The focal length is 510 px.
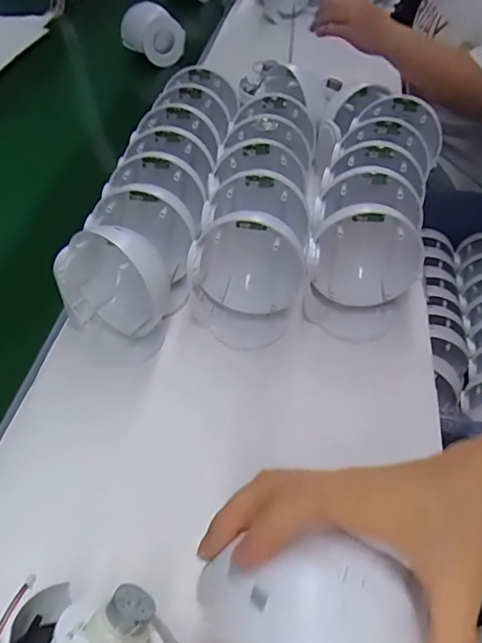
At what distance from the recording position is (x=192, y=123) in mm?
605

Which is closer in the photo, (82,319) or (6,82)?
(82,319)

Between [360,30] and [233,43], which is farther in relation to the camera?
[233,43]

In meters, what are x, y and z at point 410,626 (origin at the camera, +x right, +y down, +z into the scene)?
(0.073, 0.132, 0.219)

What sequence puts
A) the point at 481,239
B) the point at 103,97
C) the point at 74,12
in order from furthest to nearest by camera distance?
the point at 103,97 → the point at 74,12 → the point at 481,239

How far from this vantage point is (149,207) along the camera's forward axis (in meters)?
0.530

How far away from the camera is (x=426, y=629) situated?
0.221 metres

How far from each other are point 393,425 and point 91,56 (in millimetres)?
1231

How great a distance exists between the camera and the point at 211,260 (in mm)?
528

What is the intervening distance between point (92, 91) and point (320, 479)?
54.04 inches

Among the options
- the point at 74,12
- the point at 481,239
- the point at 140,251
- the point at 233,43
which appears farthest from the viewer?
the point at 74,12

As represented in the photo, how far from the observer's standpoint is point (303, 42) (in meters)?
0.830

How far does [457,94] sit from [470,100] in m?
0.034

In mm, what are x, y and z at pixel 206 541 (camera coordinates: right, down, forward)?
(-17, 111, 255)

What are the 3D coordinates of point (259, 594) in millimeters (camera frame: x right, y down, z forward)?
(8, 112, 209)

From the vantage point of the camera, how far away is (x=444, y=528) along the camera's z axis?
0.245 metres

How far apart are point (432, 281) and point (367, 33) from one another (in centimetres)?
40.3

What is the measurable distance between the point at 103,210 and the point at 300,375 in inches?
10.11

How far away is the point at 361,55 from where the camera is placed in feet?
2.560

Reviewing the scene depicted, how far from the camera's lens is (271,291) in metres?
0.534

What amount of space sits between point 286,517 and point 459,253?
2.776 feet

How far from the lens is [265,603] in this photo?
206mm

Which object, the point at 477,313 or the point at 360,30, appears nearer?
the point at 360,30
